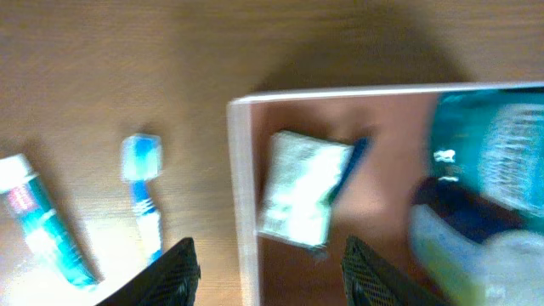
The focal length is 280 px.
[request] Checking: how far is the toothbrush near <142, 150> from my camera right now in mm? Tell me briefly.
[reply] 230 mm or so.
[request] Hey, is the toothpaste tube near <49, 241> within 120 mm of your fingertips right now?
[reply] no
[request] With respect to the gripper, is the toothbrush near <142, 150> located on the left or on the right? Tell me briefly.
[reply] That's left.
